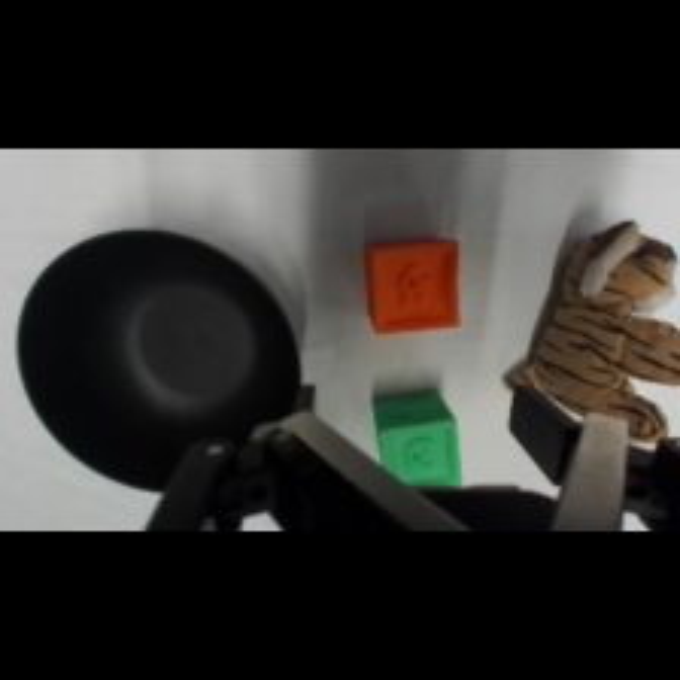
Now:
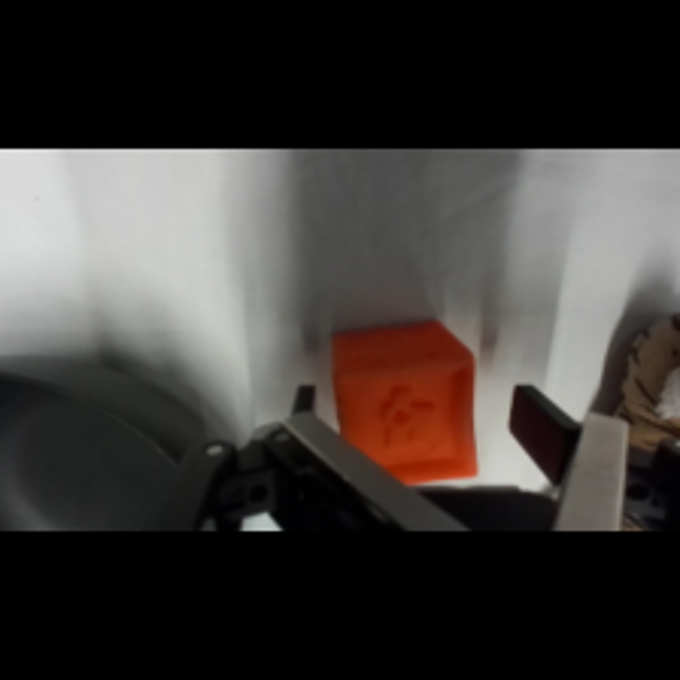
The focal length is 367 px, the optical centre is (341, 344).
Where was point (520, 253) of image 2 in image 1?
[494, 190]
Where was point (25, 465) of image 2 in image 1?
[144, 337]
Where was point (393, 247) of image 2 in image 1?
[407, 183]
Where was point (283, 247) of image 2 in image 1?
[334, 181]
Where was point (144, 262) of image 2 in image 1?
[240, 189]
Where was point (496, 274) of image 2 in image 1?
[477, 205]
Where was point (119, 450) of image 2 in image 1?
[210, 328]
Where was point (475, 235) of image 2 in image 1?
[463, 176]
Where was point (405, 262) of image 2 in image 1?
[415, 194]
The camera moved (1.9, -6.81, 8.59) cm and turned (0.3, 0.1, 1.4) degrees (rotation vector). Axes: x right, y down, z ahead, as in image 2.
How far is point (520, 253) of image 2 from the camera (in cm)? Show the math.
Match in image 1: (494, 190)
Lens distortion: small
Without the rotation = (494, 190) rotated by (-0.3, -0.1, -1.4) degrees = (489, 189)
Parallax in y = 189 − 253 = -64 px
Pixels from centre = 189 − 344 = -155 px
Depth = (focal length × move down − pixels from centre × move ahead) ÷ parallax = (367 × (-6.81) − (-155) × 8.59) ÷ (-64) = (-2499.27 − (-1331.45)) ÷ (-64) = -1167.82 ÷ (-64) = 18.2 cm
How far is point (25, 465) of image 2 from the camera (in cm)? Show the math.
Match in image 1: (144, 337)
Lens distortion: small
Without the rotation = (144, 337) rotated by (-0.3, -0.1, -1.4) degrees = (143, 344)
Parallax in y = 344 − 465 = -121 px
Pixels from centre = 344 − 344 = 0 px
Depth = (focal length × move down − pixels from centre × move ahead) ÷ parallax = (367 × (-6.81) − 0 × 8.59) ÷ (-121) = (-2499.27 − 0) ÷ (-121) = -2499.27 ÷ (-121) = 20.7 cm
